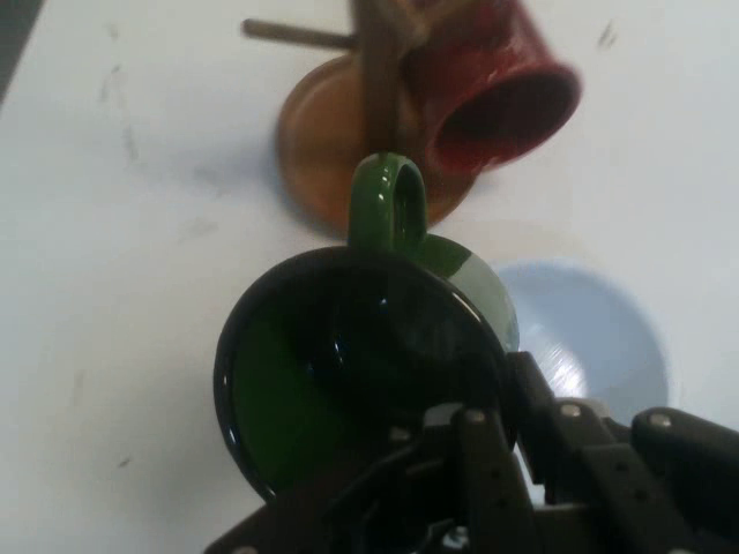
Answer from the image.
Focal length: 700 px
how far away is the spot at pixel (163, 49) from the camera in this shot 53.2 cm
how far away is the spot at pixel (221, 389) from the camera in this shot 20.3 cm
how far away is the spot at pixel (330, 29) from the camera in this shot 53.6 cm
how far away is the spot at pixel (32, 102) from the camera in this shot 52.2 cm
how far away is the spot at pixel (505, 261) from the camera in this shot 48.0 cm
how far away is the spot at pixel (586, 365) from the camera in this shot 44.3 cm
